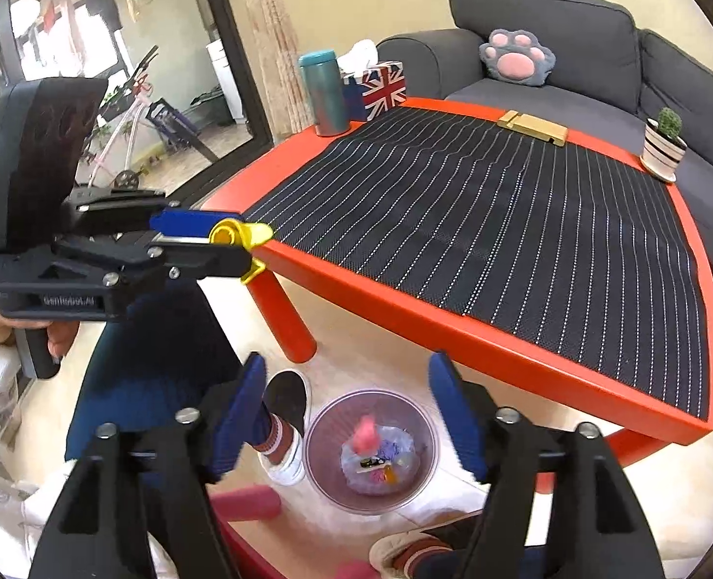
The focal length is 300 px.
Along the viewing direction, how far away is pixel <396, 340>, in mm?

745 millimeters

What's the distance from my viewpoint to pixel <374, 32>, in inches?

39.0 inches

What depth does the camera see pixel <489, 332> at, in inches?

8.3 inches

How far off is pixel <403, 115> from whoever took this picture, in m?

0.508 meters

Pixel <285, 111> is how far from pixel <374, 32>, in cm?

64.2 centimeters

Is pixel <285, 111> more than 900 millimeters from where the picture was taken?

yes

